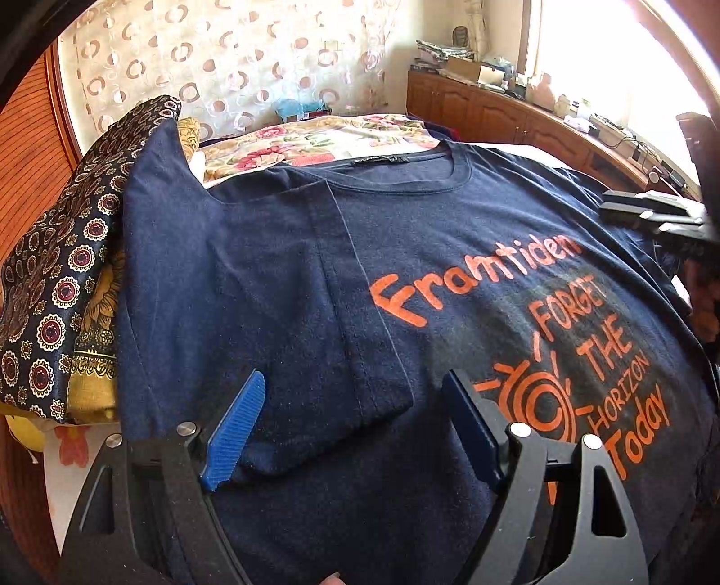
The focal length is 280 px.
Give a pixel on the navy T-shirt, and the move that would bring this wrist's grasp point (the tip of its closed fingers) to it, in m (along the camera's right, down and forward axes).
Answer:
(450, 234), offset (0.068, -0.082, 0.051)

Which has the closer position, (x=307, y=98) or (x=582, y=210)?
(x=582, y=210)

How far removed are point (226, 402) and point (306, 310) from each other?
67 millimetres

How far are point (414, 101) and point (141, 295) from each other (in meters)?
2.269

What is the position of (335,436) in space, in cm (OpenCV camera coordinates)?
(-0.7, 5.3, 10.1)

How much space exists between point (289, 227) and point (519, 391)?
169 mm

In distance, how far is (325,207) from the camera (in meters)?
0.192

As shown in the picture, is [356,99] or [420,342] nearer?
[420,342]

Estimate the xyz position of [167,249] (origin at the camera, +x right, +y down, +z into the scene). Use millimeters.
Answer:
(-100, -29, 123)

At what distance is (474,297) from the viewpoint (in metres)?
0.147

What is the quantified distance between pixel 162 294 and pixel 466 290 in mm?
163

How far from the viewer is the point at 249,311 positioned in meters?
0.138

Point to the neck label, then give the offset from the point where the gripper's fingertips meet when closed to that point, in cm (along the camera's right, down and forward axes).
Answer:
(376, 161), offset (2.3, -17.4, 11.7)

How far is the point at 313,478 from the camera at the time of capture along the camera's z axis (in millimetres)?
92

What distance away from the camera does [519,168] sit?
0.258 m

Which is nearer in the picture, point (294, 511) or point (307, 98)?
point (294, 511)

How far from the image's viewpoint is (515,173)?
251 mm

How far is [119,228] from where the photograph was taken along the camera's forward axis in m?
0.108

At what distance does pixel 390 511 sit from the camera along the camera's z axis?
0.273ft
